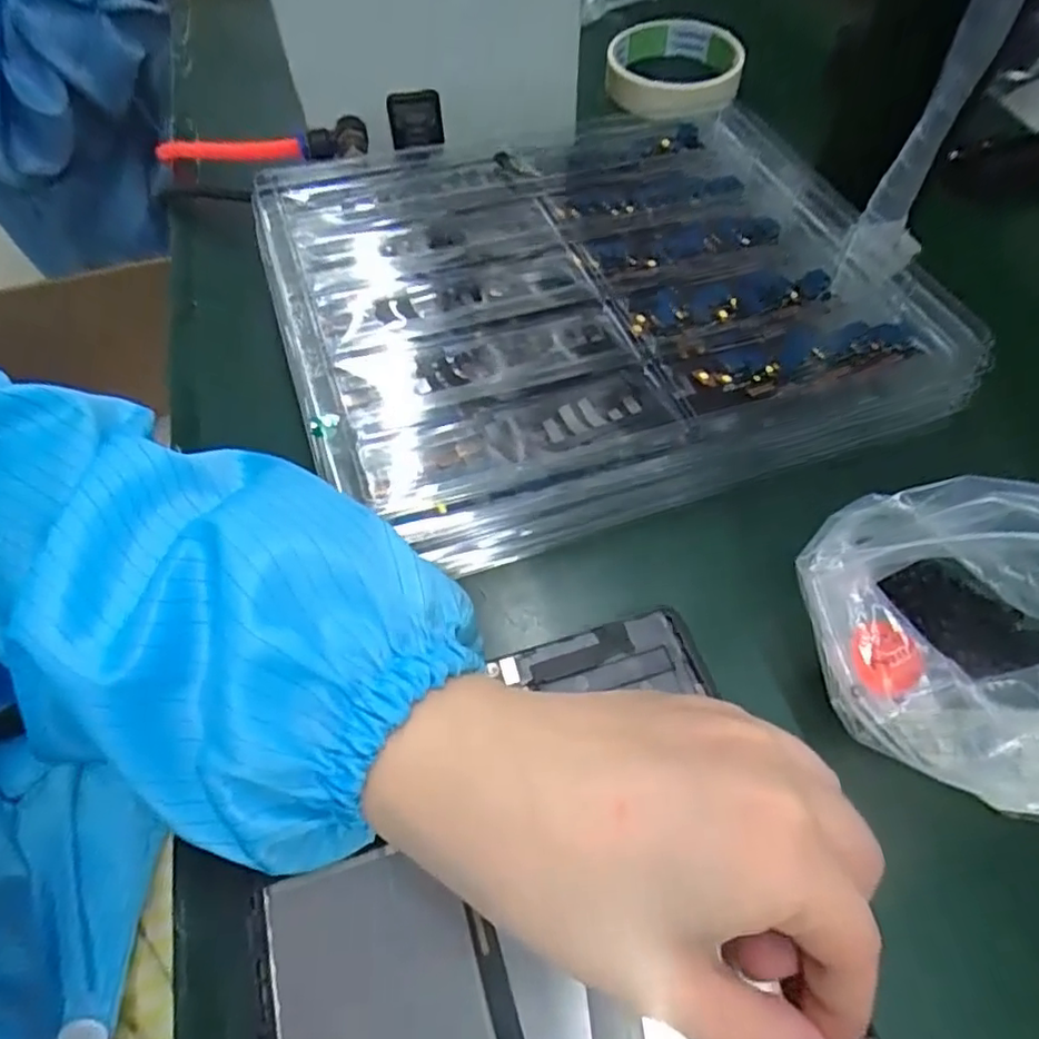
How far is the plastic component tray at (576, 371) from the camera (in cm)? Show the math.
Opposite edges: (321, 472), (958, 301)
True span ≈ 31.4 cm
Apparent span = √((958 − 321)² + (472 − 301)²) = 660 px
Focal length ≈ 690 px
Distance = focal length × true span ÷ apparent span = 690 × 31.4 ÷ 660 = 32.8 cm
